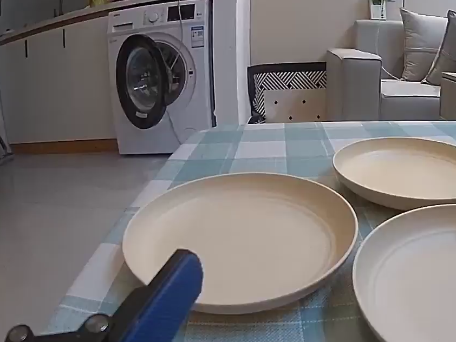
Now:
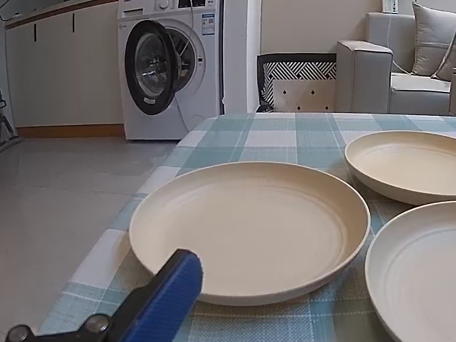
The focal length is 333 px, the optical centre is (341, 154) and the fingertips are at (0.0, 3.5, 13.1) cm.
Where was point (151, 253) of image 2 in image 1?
[145, 265]
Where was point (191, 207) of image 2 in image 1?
[183, 219]
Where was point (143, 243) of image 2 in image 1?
[136, 255]
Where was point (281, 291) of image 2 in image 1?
[271, 299]
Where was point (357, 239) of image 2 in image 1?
[345, 246]
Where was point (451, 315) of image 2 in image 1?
[441, 318]
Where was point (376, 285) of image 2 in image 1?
[364, 291]
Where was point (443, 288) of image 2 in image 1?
[432, 291]
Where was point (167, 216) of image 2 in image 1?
[160, 228]
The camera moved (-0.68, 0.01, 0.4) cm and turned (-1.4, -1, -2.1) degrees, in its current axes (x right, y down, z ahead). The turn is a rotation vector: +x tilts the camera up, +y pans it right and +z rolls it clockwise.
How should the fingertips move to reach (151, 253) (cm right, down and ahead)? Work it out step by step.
Match in image 1: (145, 265)
Lens distortion: too large to triangulate
Depth ~ 21.4 cm
Right of the camera ~ -14.3 cm
Down from the camera ~ 7.5 cm
Offset = (right, down, depth) - fingertips = (-14.3, 7.5, 21.4) - (0.0, 3.5, 13.1) = (-14.3, 4.0, 8.3) cm
Between the fingers? no
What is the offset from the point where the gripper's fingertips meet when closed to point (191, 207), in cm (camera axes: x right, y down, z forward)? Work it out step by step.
Match in image 1: (183, 219)
Lens distortion: too large to triangulate
Depth ~ 28.8 cm
Right of the camera ~ -14.1 cm
Down from the camera ~ 5.0 cm
Offset = (right, down, depth) - fingertips = (-14.1, 5.0, 28.8) - (0.0, 3.5, 13.1) = (-14.1, 1.5, 15.7) cm
Between the fingers? no
